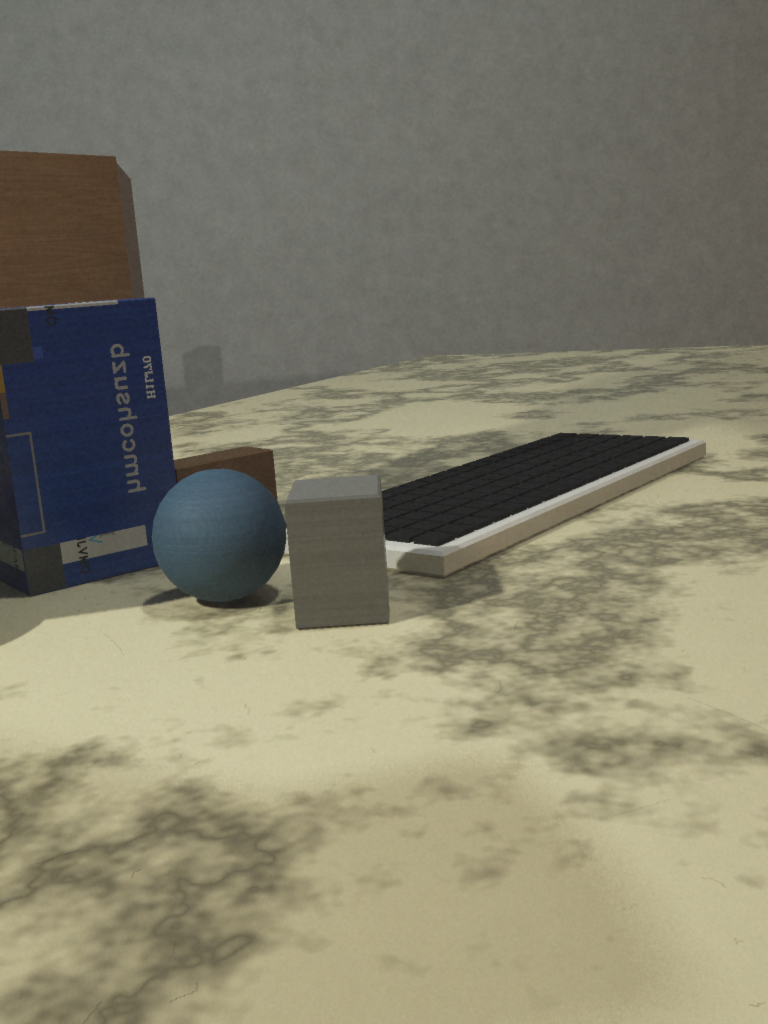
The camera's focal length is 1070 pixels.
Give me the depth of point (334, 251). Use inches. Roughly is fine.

157 inches.

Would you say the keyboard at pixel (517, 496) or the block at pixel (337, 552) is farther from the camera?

The keyboard.

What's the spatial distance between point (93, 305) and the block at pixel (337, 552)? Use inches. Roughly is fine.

8 inches.

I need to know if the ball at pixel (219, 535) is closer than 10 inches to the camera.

No.

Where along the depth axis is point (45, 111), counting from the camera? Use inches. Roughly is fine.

147 inches.

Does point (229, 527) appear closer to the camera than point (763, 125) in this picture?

Yes.

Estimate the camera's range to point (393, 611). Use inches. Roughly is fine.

20 inches.

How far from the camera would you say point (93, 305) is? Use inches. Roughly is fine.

23 inches.

